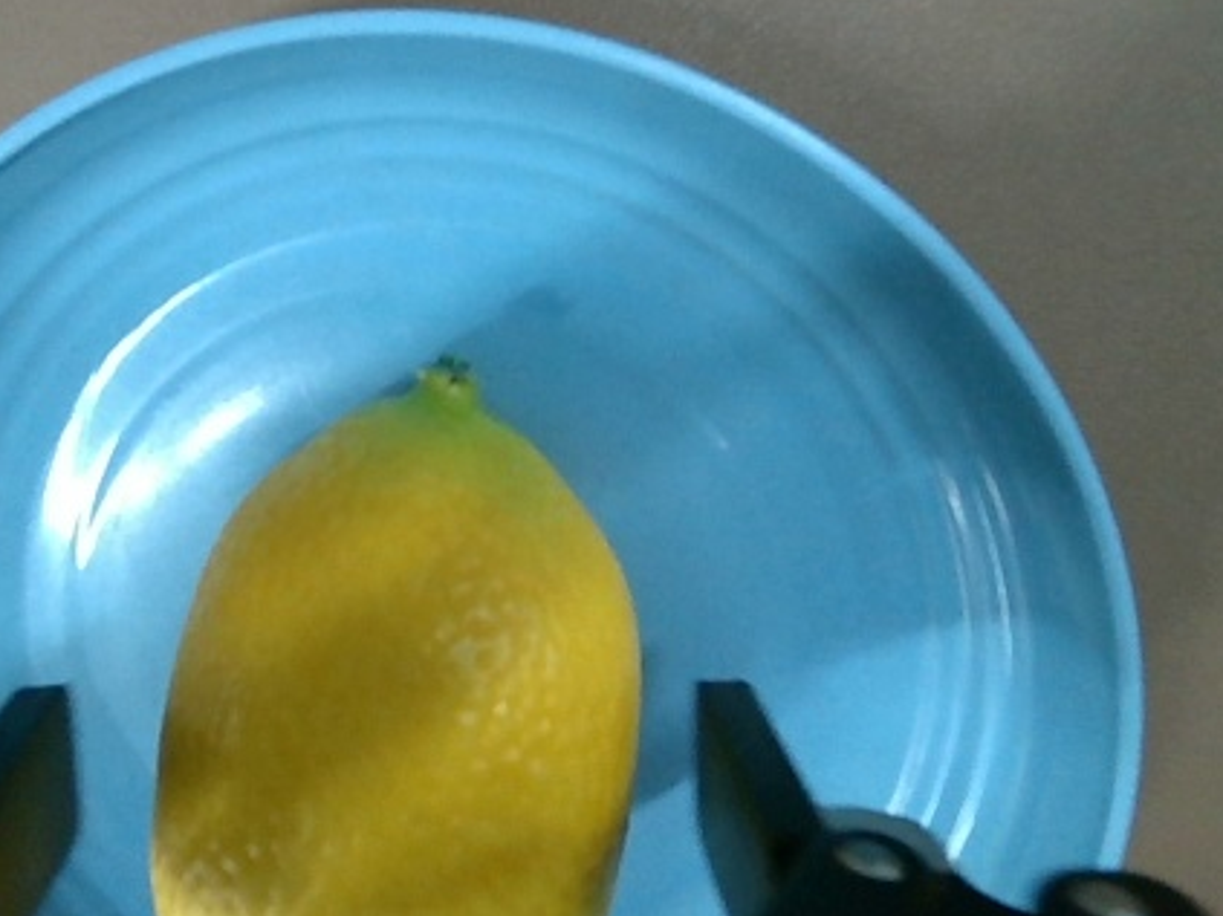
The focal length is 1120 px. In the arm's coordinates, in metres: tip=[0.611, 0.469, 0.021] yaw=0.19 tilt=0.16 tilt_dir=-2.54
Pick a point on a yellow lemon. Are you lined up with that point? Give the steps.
Yellow lemon: pixel (397, 697)
Going straight down, the gripper lands at: (387, 703)
Error right in the image ≈ 0.009 m
Error up in the image ≈ 0.021 m
Image right, in the arm's axes = (cos(yaw), sin(yaw)) = (cos(0.19), sin(0.19)) = (0.982, 0.189)
Image up, in the arm's axes = (-sin(yaw), cos(yaw)) = (-0.189, 0.982)
Move = error right × image right + error up × image up = 0.009 × (0.982, 0.189) + 0.021 × (-0.189, 0.982) = (0.005, 0.022) m
Goal = tip + move = (0.611, 0.469) + (0.005, 0.022) = (0.616, 0.491) m
Length of the move = √(0.005² + 0.022²) = 0.023 m
Lined up (within 0.02 m)? 0.023 ≥ 0.02, so no
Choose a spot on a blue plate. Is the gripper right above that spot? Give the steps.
Blue plate: pixel (799, 351)
Going straight down, the gripper lands at: (387, 703)
Error right in the image ≈ 0.057 m
Error up in the image ≈ 0.053 m
Image right, in the arm's axes = (cos(yaw), sin(yaw)) = (cos(0.19), sin(0.19)) = (0.982, 0.189)
Image up, in the arm's axes = (-sin(yaw), cos(yaw)) = (-0.189, 0.982)
Move = error right × image right + error up × image up = 0.057 × (0.982, 0.189) + 0.053 × (-0.189, 0.982) = (0.046, 0.063) m
Goal = tip + move = (0.611, 0.469) + (0.046, 0.063) = (0.657, 0.532) m
Length of the move = √(0.046² + 0.063²) = 0.078 m
Lined up (within 0.02 m)? 0.078 ≥ 0.02, so no
